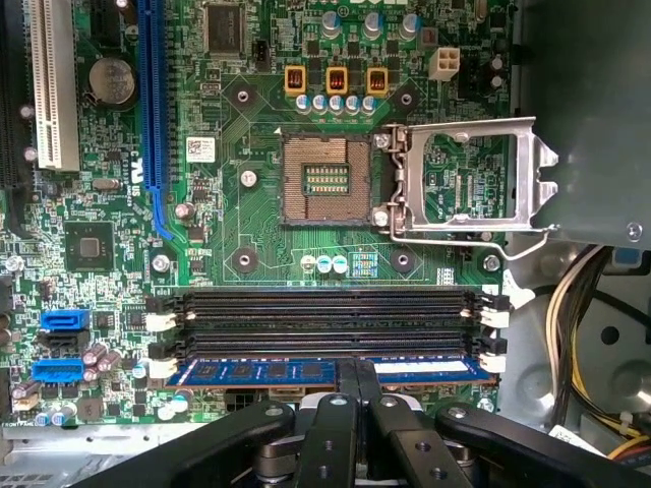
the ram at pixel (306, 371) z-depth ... 17.4 centimetres
